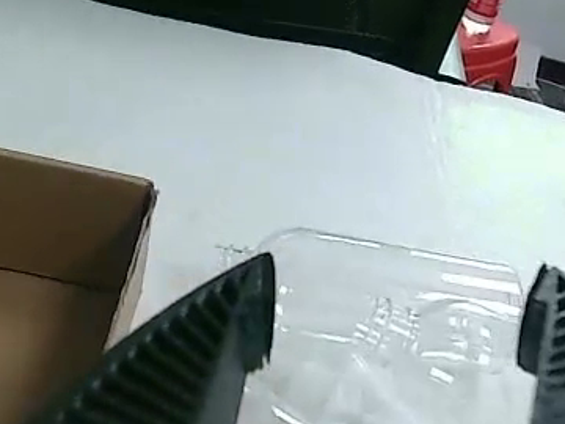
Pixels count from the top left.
**What depth does the camera see the box seen at (40, 197) at?
1: 246mm 2: 493mm**
1

**What depth does the camera see the point at (124, 193) at?
1: 137mm 2: 430mm 3: 243mm 4: 760mm**
3

**What depth does the camera see the point at (261, 399) at?
1: 256mm 2: 481mm**
1

**What depth does the camera see the point at (523, 80) at?
1: 1467mm 2: 2220mm**
2

**What depth does the camera see the point at (460, 13) at?
1: 1213mm 2: 5221mm 3: 2516mm 4: 584mm**
4

